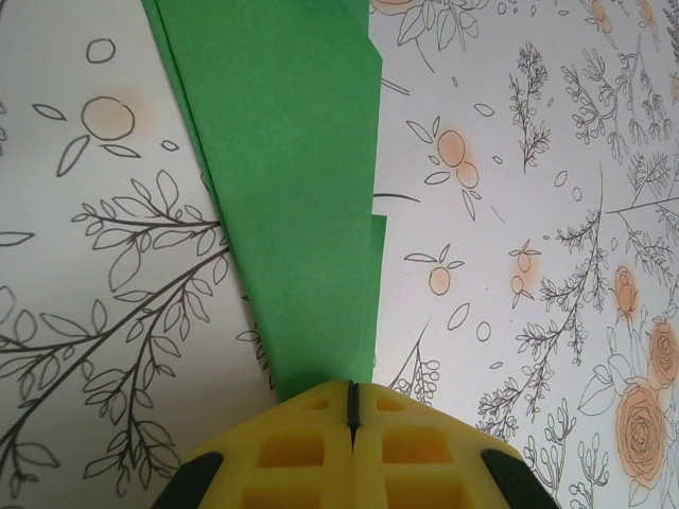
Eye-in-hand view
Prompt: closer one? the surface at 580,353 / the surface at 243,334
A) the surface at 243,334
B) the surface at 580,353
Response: A

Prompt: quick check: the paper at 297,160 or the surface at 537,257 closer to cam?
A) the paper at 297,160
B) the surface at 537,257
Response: A

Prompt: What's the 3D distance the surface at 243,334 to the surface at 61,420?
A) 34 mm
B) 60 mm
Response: A

